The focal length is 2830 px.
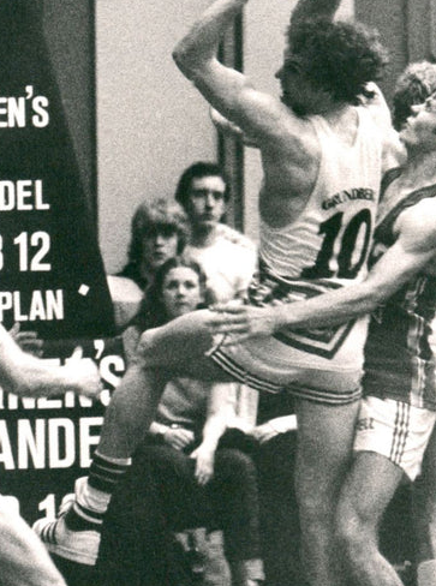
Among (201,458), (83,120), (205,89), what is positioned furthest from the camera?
(83,120)

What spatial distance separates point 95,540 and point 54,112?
162cm

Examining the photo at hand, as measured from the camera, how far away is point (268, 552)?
10818mm

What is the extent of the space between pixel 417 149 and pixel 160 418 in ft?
7.61

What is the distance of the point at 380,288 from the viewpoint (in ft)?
28.6

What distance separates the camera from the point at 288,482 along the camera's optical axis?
1091 cm

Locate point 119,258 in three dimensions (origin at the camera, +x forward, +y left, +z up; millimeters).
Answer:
(12449, 433, 150)

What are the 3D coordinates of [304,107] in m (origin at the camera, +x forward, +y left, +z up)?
(8.72, -0.27, 0.57)

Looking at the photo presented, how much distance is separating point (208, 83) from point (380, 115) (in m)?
0.81

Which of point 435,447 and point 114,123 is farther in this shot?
point 114,123

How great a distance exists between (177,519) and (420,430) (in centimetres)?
169

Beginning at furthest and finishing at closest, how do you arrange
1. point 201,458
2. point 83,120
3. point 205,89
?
point 83,120, point 201,458, point 205,89

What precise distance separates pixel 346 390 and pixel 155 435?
1.91 meters

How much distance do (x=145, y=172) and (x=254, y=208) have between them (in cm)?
62

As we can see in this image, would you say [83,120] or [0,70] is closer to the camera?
[0,70]

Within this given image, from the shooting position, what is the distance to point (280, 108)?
8.60 meters

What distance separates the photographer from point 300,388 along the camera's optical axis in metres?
8.74

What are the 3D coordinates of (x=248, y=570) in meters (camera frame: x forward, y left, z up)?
(10.66, -0.11, -1.04)

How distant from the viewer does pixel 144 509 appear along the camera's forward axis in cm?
1005

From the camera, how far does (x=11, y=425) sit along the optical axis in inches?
384

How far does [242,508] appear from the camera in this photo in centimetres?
1063

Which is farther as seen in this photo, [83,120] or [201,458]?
[83,120]

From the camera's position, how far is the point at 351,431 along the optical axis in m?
8.84
